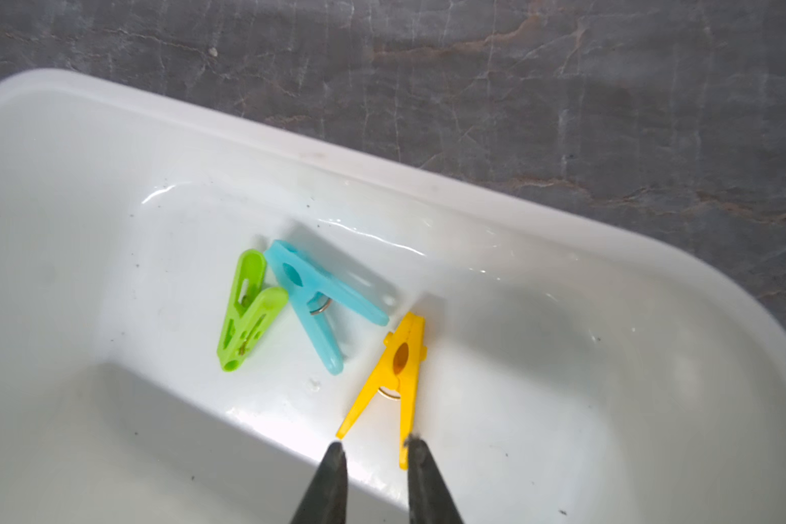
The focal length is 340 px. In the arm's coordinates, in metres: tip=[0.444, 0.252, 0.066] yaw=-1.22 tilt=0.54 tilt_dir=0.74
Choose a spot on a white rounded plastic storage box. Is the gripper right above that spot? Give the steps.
White rounded plastic storage box: pixel (34, 291)
Where the gripper would land: (396, 407)
Error right in the picture ≈ -0.140 m
Error up in the picture ≈ 0.044 m
Picture right, in the arm's axes = (cos(yaw), sin(yaw)) = (cos(-1.22), sin(-1.22)) = (0.344, -0.939)
Picture up, in the arm's axes = (-sin(yaw), cos(yaw)) = (0.939, 0.344)
Move = error right · picture right + error up · picture up = -0.140 · (0.344, -0.939) + 0.044 · (0.939, 0.344) = (-0.007, 0.147) m
Target = tip + move = (0.444, 0.252) + (-0.007, 0.147) = (0.437, 0.399) m
Length of the move = √((-0.007)² + 0.147²) = 0.147 m
Lined up (within 0.02 m)? 0.147 ≥ 0.02, so no
